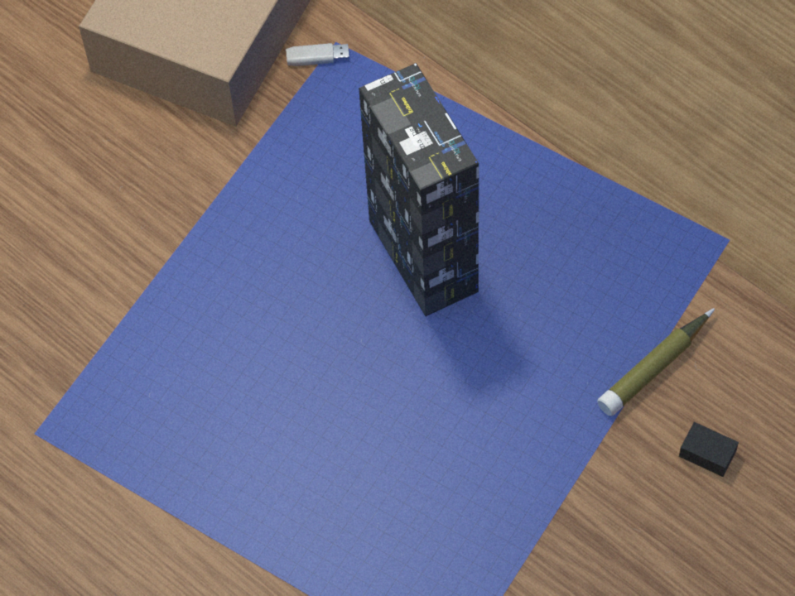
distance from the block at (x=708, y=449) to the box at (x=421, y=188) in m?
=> 0.3 meters
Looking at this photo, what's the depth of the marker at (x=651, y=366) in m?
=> 1.6 meters
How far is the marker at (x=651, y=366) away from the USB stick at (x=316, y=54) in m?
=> 0.4 meters
